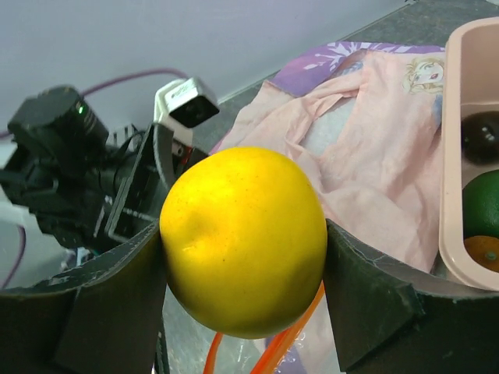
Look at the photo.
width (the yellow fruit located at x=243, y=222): 6.3 centimetres.
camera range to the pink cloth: 37.6 centimetres.
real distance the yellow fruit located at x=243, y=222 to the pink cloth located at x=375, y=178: 31.3 centimetres.
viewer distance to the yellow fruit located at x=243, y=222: 10.7 centimetres.
